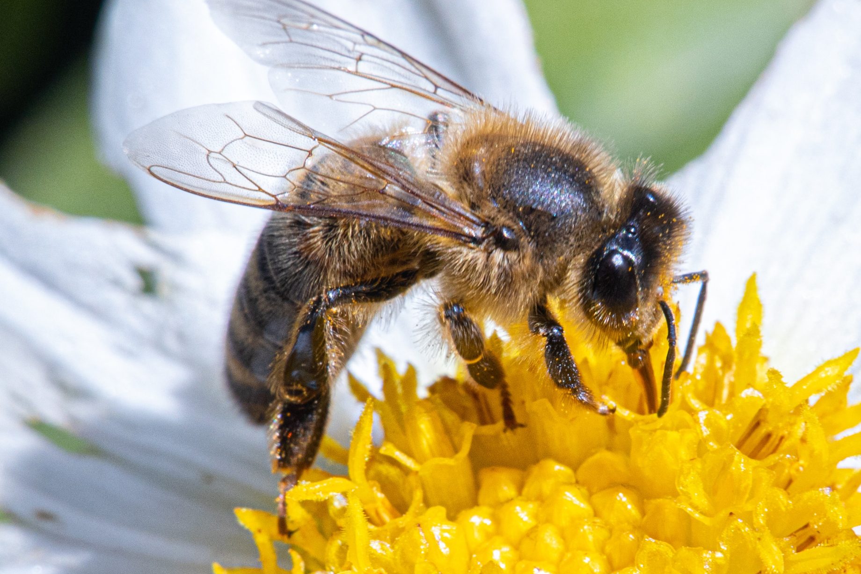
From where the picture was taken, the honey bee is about 5.0 centimeters away.
